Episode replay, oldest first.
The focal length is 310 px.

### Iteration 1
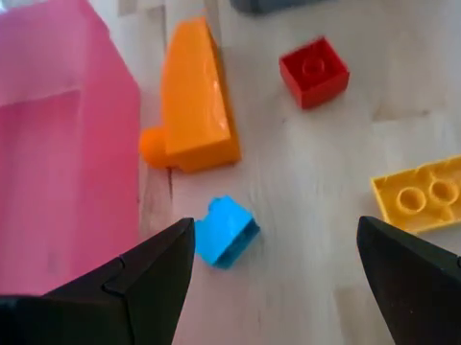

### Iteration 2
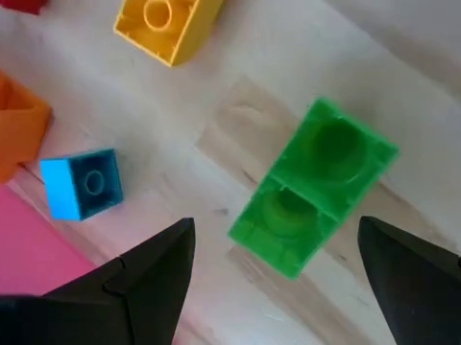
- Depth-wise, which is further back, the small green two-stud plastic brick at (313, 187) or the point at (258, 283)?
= point at (258, 283)
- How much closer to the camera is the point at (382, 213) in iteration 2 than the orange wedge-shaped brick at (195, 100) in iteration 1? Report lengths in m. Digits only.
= 0.048
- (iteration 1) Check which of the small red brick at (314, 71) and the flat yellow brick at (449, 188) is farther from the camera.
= small red brick
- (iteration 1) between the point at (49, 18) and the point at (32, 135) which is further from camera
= point at (32, 135)
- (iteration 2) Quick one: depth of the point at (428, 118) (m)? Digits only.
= 0.121
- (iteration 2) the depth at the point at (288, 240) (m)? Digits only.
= 0.118
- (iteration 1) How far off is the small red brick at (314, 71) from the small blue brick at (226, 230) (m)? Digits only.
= 0.109
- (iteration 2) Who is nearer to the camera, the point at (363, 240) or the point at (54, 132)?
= point at (363, 240)
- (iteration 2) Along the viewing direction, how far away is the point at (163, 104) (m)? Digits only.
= 0.162
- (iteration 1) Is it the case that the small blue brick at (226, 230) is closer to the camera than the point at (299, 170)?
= yes
